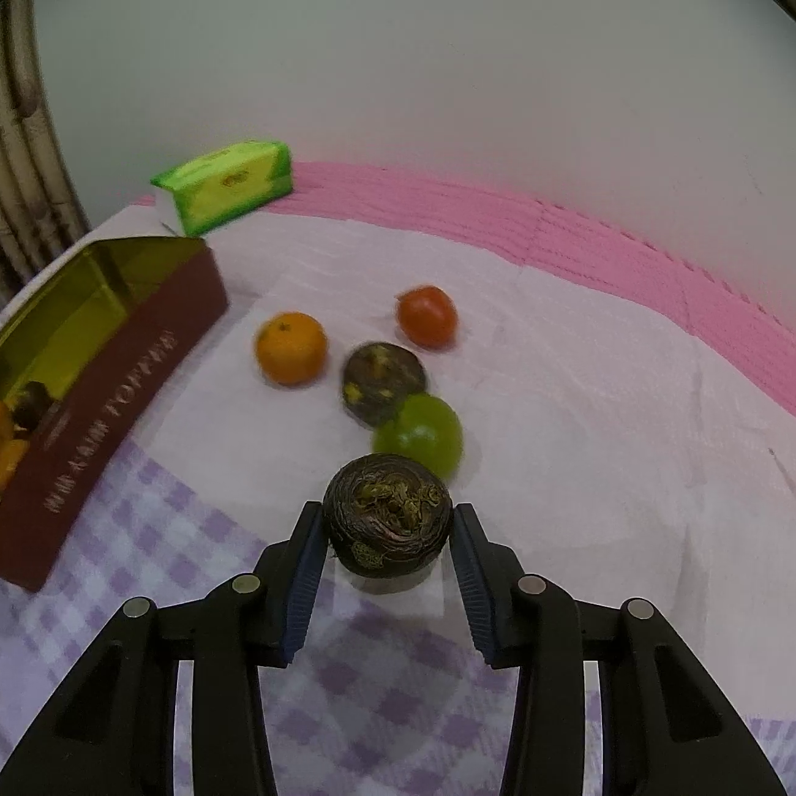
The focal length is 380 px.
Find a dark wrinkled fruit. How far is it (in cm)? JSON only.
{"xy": [386, 509], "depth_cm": 10.6}
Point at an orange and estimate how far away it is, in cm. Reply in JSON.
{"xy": [291, 341], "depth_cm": 17.6}
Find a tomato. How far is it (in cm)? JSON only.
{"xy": [424, 313], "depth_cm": 19.1}
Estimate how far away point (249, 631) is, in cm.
6.4
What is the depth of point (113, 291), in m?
0.260
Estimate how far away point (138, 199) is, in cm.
42.5
